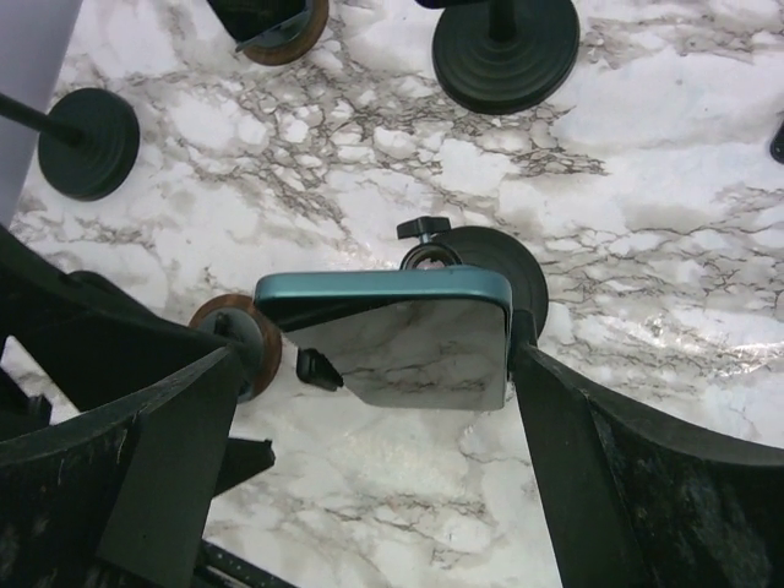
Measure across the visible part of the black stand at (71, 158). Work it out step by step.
Actual span ≈ 10.6 cm
Endpoints: (67, 94), (75, 198)
Span in pixels = √((75 - 67)² + (198 - 94)²) = 104 px
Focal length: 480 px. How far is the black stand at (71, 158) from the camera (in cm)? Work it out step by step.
Depth = focal length · actual span / span in pixels = 480 · 10.6 / 104 = 48.9 cm
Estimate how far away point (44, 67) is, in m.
0.517
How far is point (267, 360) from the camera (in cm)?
39.7
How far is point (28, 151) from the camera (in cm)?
52.9
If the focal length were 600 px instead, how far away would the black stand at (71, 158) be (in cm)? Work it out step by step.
Depth = focal length · actual span / span in pixels = 600 · 10.6 / 104 = 61.2 cm
